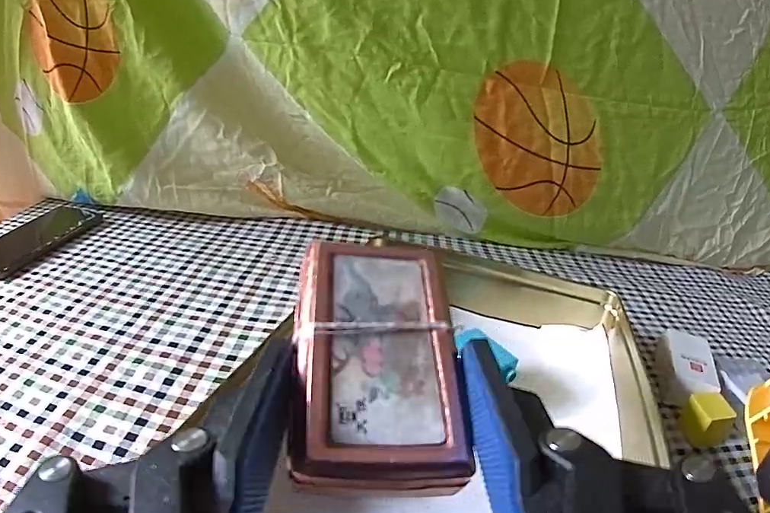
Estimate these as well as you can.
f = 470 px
### what depth is the brown box at
Use inches. No need to be exact. Tell me briefly.
The brown box lies at roughly 4 inches from the camera.

### The phone at (37, 237) and the brown box at (375, 419): distance? Use inches. No need to be exact. Tell me briefly.
The phone at (37, 237) and the brown box at (375, 419) are 17 inches apart.

### Planning a pinch grasp: is the brown box narrower than the 1 inch finger gap?
Nope

